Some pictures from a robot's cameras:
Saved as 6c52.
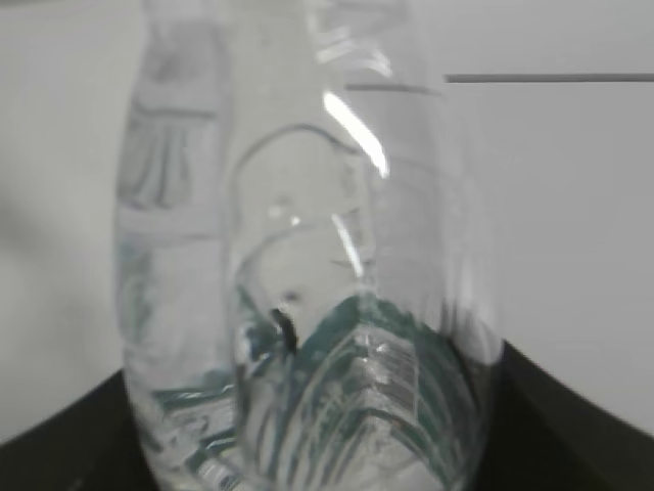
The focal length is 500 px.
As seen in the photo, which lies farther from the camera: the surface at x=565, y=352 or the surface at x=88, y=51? surface at x=565, y=352
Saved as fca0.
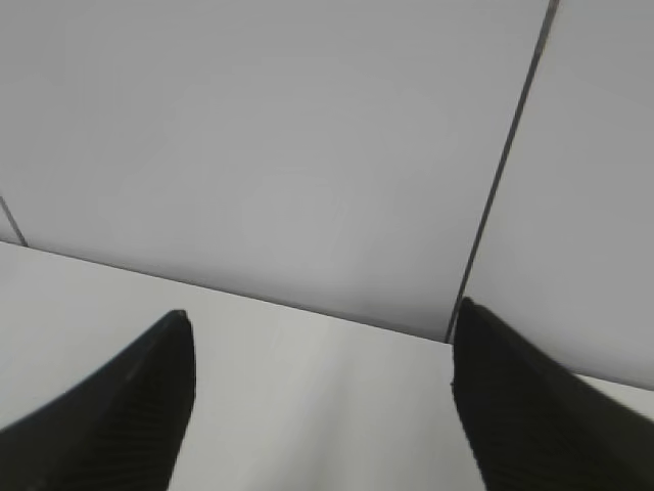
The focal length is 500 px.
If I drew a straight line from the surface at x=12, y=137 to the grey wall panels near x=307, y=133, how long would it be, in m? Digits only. 0.252
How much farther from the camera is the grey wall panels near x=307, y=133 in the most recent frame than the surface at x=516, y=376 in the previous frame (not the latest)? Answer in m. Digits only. 0.246
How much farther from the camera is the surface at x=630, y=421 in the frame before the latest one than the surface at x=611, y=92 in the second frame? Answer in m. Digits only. 0.047
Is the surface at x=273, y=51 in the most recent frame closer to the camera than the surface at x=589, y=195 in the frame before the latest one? yes
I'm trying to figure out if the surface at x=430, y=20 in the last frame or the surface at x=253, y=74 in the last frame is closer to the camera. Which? surface at x=430, y=20 in the last frame
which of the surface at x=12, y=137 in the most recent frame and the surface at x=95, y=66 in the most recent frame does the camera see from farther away surface at x=12, y=137 in the most recent frame
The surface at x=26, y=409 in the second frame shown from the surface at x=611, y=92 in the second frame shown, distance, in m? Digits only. 0.434
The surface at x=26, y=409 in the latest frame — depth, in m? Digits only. 0.370
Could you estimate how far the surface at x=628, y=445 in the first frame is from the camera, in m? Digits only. 0.066
